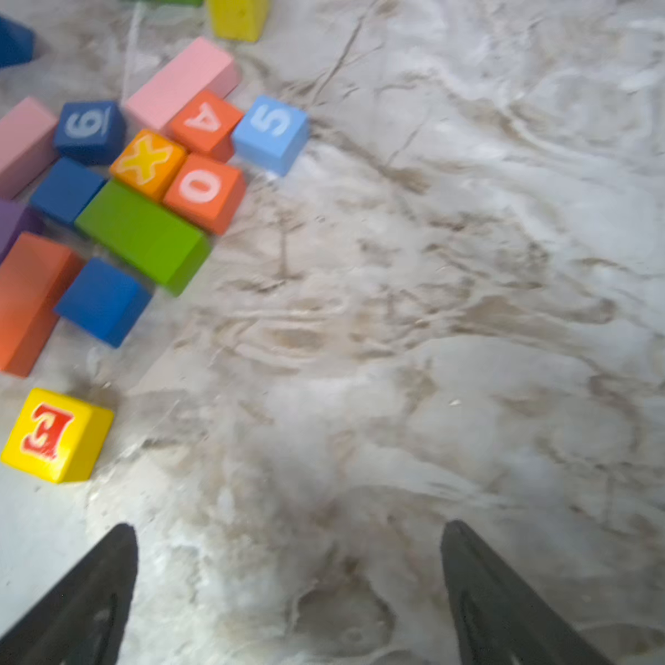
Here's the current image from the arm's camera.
(1) Which direction should the gripper move sideways to line up with the yellow block at x=60, y=430?
A: right
B: left
Solution: B
(2) In the frame, is the long green block at x=141, y=231 left or right of the gripper jaws?
A: right
B: left
Solution: B
(3) If the goal is to close the gap to the long green block at x=141, y=231, should the gripper travel up or down in the image?
A: up
B: down
Solution: A
(4) Toward the yellow block at x=60, y=430 in the image: is the long green block at x=141, y=231 moved up or down?
A: down
B: up
Solution: A
